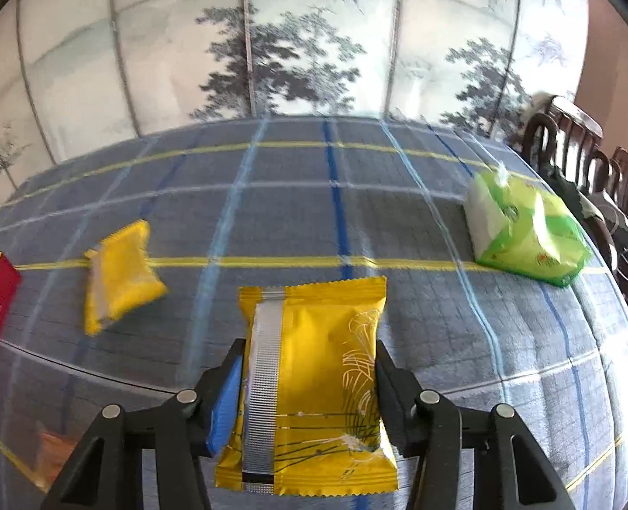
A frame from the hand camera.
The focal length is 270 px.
<question>nearer the camera? the green tissue pack near (526, 229) or the yellow snack packet near (312, 378)
1) the yellow snack packet
2) the green tissue pack</question>
<answer>1</answer>
<question>Looking at this photo, what's the depth of point (282, 504)?
1) 75.4 cm
2) 18.8 cm
3) 37.6 cm
4) 9.4 cm</question>
<answer>4</answer>
<question>Please report the distance between the lens and point (404, 431).
1) 6.3 cm
2) 12.1 cm</question>
<answer>1</answer>
<question>What's the camera-distance offset of point (396, 79) beyond point (204, 60)?
1) 3.8 cm
2) 13.5 cm
3) 25.6 cm
4) 7.1 cm</question>
<answer>2</answer>
<question>Which one is more in the foreground, point (217, 294) or point (422, 232)?
1) point (217, 294)
2) point (422, 232)</question>
<answer>1</answer>
<question>How far does point (486, 193) lie from the point of view of this shot?
1) 11.4 cm
2) 36.9 cm
3) 20.5 cm
4) 66.4 cm</question>
<answer>3</answer>
<question>What is the true 3D distance from the yellow snack packet near (312, 378) to the green tissue pack near (526, 229)?
1) 39.7 cm
2) 21.2 cm</question>
<answer>2</answer>
